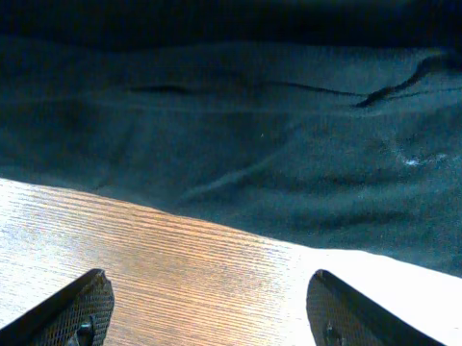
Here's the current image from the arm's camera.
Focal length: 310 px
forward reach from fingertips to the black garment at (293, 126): 43 millimetres.
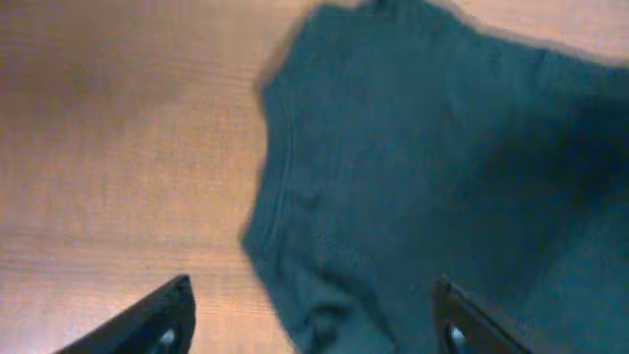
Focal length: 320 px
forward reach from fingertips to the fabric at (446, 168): 207 millimetres.
